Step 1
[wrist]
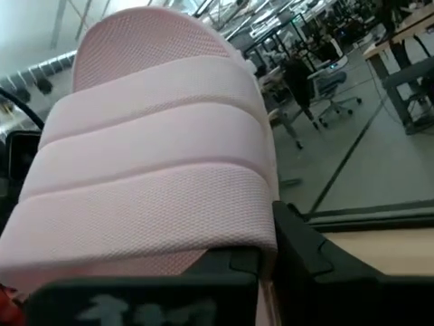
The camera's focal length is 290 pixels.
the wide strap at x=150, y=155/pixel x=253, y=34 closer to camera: wide strap at x=150, y=155
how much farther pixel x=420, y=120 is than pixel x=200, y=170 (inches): 93.4
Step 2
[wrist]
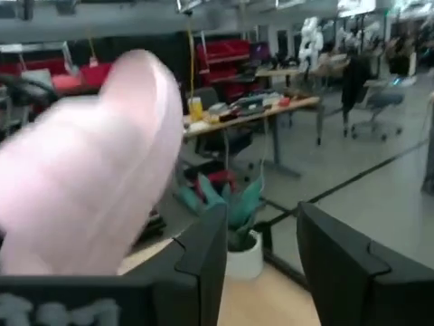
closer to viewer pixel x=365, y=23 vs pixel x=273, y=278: pixel x=273, y=278
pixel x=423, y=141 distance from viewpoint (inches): 133.5
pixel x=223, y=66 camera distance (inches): 191.7
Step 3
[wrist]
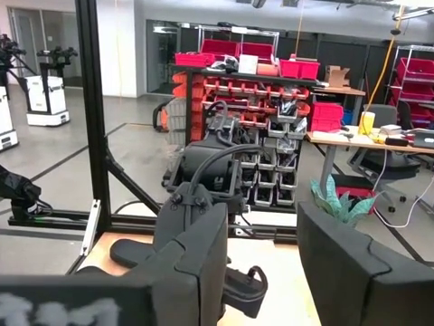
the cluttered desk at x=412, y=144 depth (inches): 87.5
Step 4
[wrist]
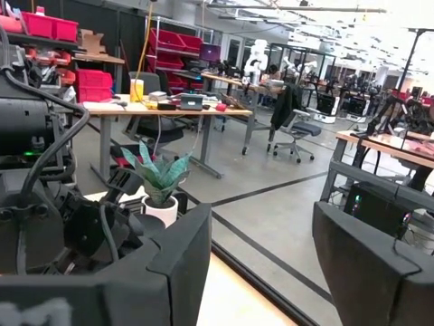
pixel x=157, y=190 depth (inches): 29.8
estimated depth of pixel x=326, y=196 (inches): 115.2
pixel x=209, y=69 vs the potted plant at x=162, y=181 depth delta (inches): 166.7
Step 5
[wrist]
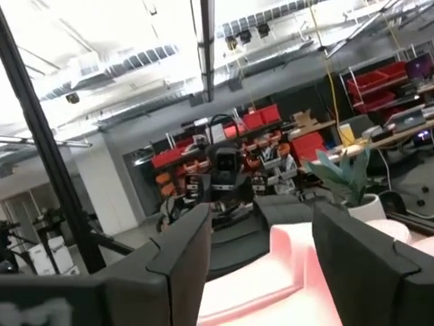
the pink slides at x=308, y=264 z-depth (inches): 9.4
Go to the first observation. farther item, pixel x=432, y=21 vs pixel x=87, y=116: pixel x=432, y=21
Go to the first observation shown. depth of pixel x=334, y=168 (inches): 110.7
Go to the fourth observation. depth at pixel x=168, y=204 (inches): 31.5
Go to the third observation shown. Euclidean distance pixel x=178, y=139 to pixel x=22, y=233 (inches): 58.8
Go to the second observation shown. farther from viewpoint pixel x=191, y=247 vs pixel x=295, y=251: pixel x=295, y=251
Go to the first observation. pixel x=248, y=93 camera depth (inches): 4.2
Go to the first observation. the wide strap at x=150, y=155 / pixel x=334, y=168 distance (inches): 116.7
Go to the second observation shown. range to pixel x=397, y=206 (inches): 88.8
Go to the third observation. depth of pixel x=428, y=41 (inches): 180.0
